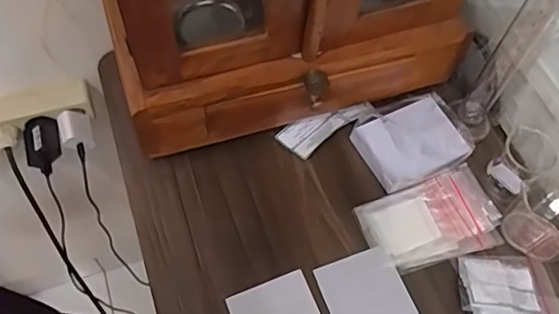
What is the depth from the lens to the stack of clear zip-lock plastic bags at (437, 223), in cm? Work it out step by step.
Edges: (369, 247), (488, 196)
Real span parallel to the image plane ≈ 13.9 cm
Span in the image = √((488 - 369)² + (247 - 196)²) = 129 px
Focal length ≈ 540 px
Distance = focal length × real span / span in the image = 540 × 13.9 / 129 = 58.2 cm
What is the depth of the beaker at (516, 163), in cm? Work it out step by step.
Edges: (488, 184), (548, 136)
Real span parallel to the image plane ≈ 8.4 cm
Span in the image = √((548 - 488)² + (184 - 136)²) = 77 px
Distance = focal length × real span / span in the image = 540 × 8.4 / 77 = 58.9 cm
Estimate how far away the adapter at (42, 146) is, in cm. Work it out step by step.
Edges: (37, 116), (47, 176)
Real span parallel to the image plane ≈ 7.9 cm
Span in the image = √((47 - 37)² + (176 - 116)²) = 61 px
Distance = focal length × real span / span in the image = 540 × 7.9 / 61 = 69.9 cm
